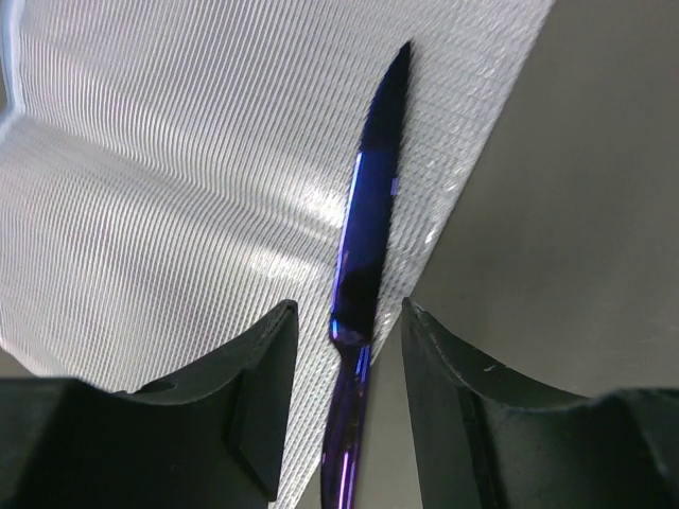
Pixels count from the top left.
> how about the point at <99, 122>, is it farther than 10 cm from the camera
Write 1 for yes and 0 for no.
1
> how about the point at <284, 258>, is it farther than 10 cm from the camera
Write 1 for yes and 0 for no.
1
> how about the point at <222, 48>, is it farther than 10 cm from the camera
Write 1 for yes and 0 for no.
1
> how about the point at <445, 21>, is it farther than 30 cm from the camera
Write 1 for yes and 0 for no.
0
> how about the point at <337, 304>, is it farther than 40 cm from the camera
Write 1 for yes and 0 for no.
0
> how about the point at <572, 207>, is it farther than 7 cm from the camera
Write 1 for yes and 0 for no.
1
